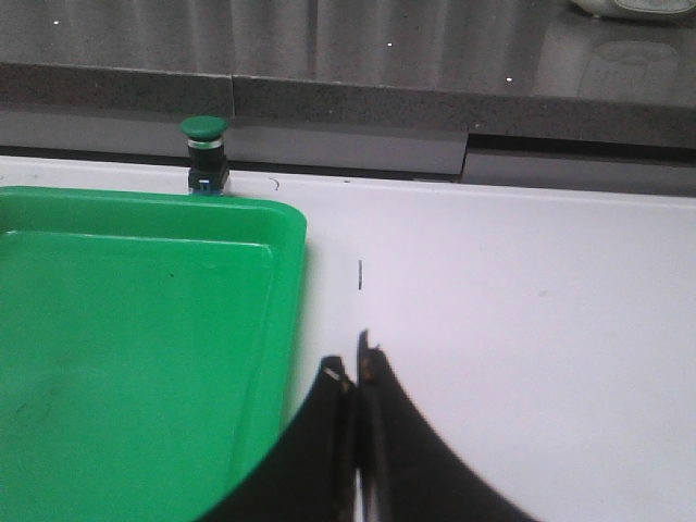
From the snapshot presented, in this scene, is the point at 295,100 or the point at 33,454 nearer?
the point at 33,454

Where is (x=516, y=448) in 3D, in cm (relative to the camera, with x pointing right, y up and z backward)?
(9.0, -10.6, -28.5)

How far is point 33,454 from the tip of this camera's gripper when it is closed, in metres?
0.22

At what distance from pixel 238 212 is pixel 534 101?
28.7 cm

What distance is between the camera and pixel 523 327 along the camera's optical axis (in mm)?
367

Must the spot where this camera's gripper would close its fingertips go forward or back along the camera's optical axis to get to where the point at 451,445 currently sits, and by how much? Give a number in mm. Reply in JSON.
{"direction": "forward", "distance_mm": 168}

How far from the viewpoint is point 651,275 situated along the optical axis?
430mm

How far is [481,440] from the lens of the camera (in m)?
0.29

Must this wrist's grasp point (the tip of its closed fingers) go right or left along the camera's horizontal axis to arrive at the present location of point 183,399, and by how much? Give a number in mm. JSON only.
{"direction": "left", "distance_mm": 91}

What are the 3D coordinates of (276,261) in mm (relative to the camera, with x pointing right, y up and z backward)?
(-52, -10, -410)

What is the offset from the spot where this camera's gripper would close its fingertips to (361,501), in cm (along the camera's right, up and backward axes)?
(0.1, -2.6, -0.7)

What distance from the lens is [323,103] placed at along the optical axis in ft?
1.64

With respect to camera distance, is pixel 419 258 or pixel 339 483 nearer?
pixel 339 483

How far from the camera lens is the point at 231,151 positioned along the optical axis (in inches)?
21.38

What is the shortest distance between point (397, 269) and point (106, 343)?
21.1cm

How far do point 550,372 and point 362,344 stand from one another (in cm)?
11.7

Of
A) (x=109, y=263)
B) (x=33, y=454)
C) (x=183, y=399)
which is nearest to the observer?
(x=33, y=454)

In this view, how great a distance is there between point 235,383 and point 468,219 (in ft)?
0.90

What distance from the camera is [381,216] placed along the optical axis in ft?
1.59

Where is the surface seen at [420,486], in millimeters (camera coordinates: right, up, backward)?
(9, -30, -67)

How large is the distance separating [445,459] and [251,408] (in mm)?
205

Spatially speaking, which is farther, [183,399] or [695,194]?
[695,194]

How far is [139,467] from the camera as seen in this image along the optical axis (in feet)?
0.85

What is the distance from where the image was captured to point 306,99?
0.50 m

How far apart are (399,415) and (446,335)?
27.8cm

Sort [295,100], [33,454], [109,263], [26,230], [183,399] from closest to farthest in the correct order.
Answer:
[33,454]
[183,399]
[109,263]
[26,230]
[295,100]

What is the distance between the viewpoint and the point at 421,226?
47.4cm
